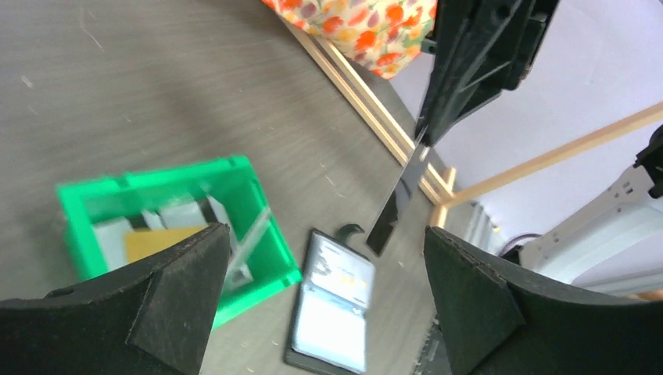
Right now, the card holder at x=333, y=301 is 26.6 centimeters from the gripper tips.
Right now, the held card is 7.0 centimeters from the gripper tips.
